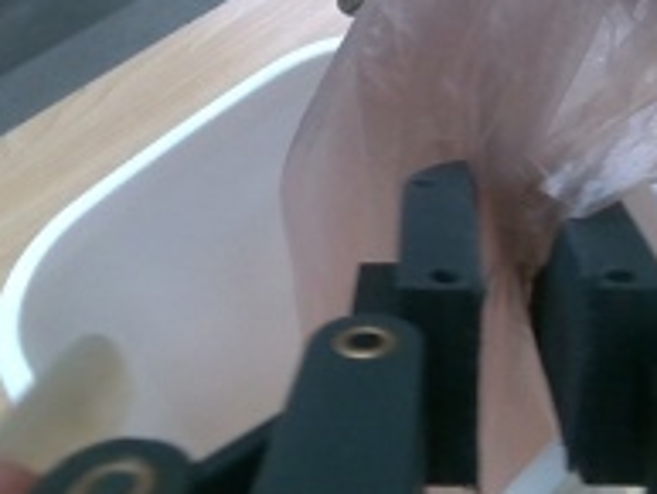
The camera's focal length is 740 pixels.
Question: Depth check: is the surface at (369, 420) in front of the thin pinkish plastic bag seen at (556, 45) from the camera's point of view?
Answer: Yes

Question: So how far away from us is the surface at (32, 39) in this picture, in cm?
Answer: Depth: 168.9cm.

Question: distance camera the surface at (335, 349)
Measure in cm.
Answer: It's 7.1cm away.

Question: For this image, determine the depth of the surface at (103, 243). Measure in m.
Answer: Close to 0.188m.

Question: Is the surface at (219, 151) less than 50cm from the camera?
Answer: Yes

